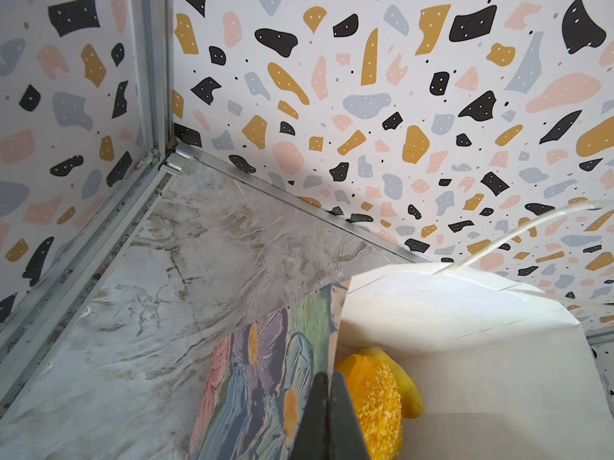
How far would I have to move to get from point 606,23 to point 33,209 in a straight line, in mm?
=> roughly 620 mm
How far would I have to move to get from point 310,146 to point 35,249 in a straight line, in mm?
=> roughly 359 mm
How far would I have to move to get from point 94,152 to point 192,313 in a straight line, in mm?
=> roughly 221 mm
